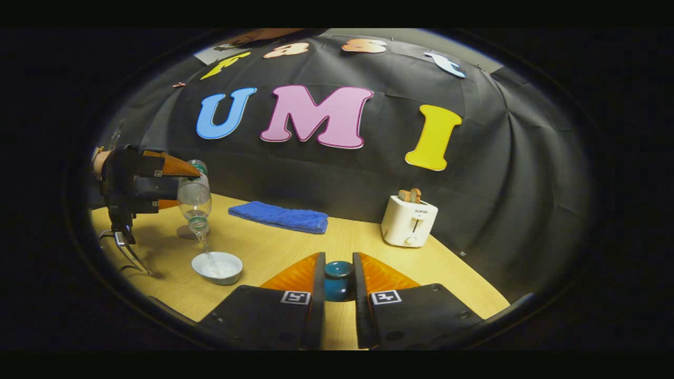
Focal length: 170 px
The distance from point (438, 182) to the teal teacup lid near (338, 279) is 65.0 cm.
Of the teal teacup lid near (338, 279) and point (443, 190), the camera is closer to the teal teacup lid near (338, 279).
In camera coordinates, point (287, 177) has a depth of 66.3 cm.
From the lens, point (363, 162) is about 61.7 cm away.
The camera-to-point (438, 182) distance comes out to 59.7 cm.
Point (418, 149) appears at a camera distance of 57.5 cm.
